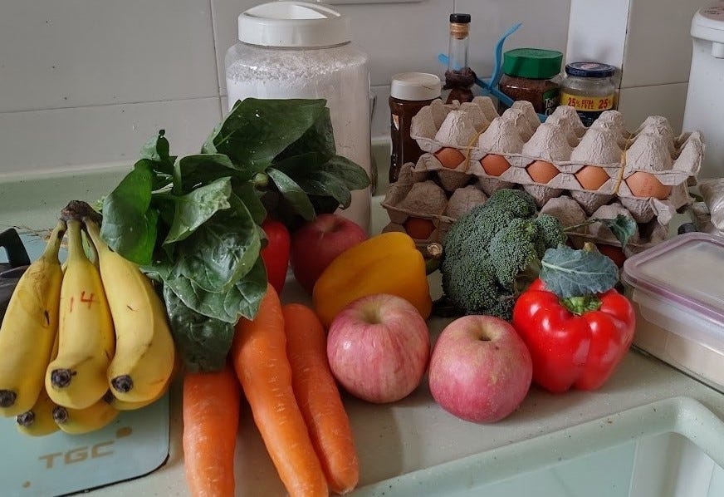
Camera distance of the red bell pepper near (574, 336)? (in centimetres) That's 80.1 cm.
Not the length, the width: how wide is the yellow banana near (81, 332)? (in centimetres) It measures about 4.0 cm.
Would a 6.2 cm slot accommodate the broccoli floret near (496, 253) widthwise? No
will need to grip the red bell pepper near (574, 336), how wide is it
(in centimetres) Probably around 9.4 cm.
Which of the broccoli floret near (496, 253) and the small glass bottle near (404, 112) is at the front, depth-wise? The broccoli floret, I think.
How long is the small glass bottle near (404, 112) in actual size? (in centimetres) Looks like 11.9 cm.
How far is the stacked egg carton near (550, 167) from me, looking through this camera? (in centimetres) That's 94.4 cm.
